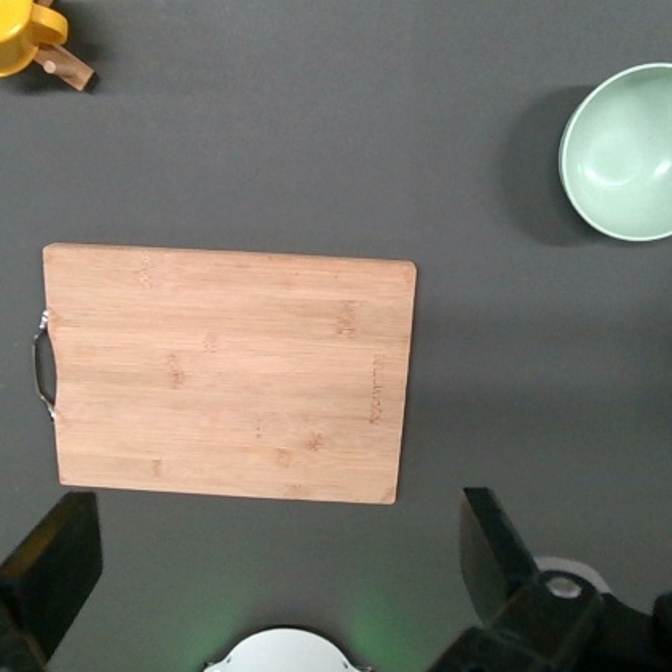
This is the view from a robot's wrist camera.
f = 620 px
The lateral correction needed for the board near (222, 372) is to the left.
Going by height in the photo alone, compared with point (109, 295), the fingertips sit lower.
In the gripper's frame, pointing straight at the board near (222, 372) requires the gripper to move down.
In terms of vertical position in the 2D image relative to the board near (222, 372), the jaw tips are further down.
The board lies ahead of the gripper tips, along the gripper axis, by 0.41 metres.
